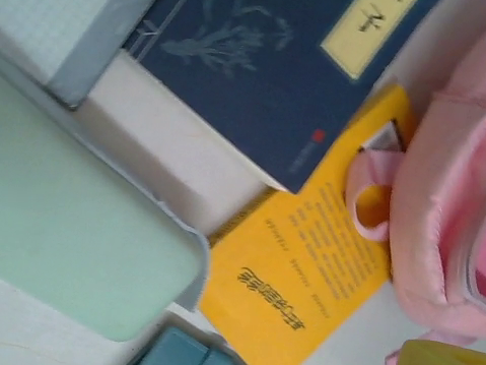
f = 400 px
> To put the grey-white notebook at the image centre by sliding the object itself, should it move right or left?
right
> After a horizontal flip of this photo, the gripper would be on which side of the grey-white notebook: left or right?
left
